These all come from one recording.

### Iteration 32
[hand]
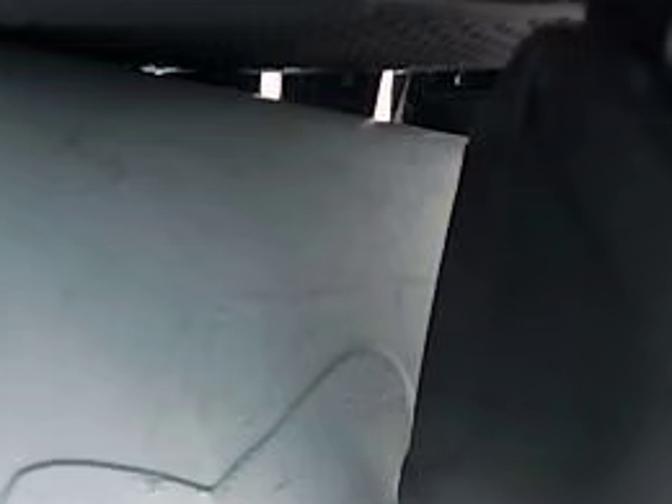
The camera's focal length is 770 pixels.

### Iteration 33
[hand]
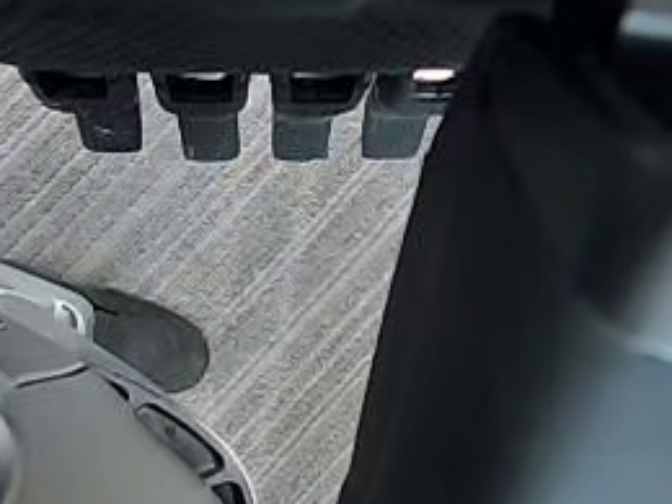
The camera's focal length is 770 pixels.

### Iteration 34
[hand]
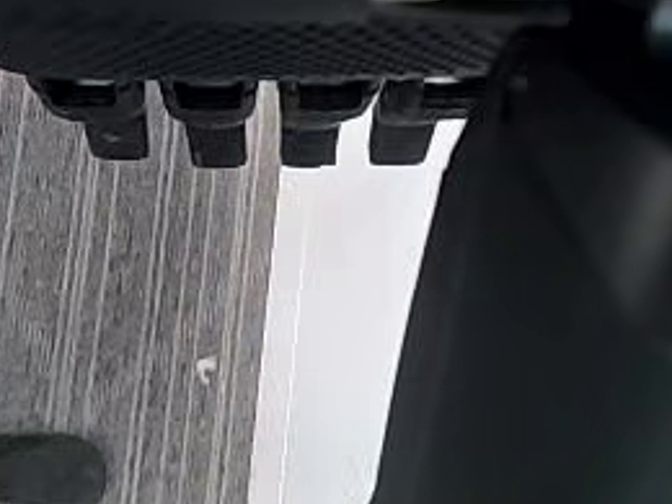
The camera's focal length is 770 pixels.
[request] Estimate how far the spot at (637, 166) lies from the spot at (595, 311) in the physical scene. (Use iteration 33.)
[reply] 0.8 centimetres
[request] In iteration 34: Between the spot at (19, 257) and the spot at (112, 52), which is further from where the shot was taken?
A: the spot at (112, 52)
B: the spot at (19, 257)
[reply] B
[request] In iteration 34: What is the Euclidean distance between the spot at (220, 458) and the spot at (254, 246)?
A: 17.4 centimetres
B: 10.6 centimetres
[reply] A
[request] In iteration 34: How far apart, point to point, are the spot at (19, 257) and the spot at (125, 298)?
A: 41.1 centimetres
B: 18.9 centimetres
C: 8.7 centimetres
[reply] C
